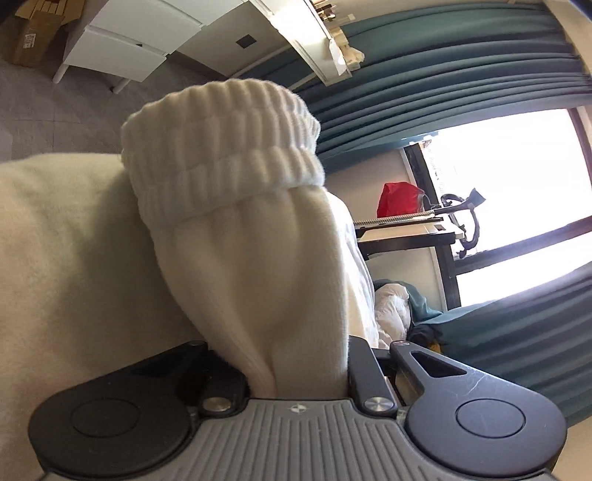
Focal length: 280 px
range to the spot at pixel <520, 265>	138 cm
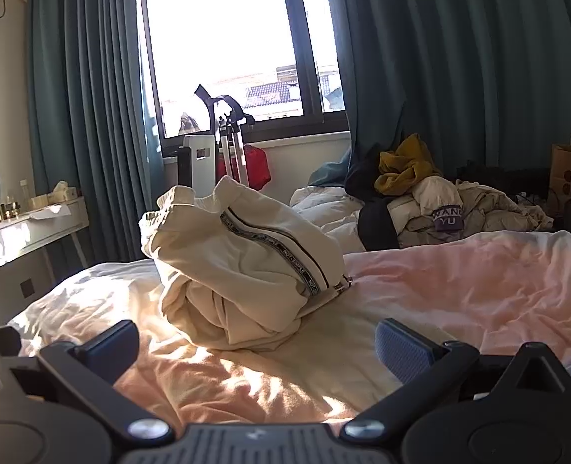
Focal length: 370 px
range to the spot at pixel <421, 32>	144 cm
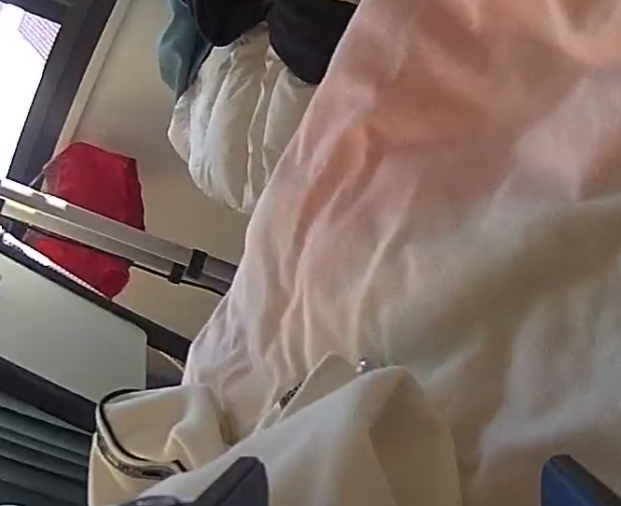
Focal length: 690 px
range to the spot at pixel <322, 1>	92 cm
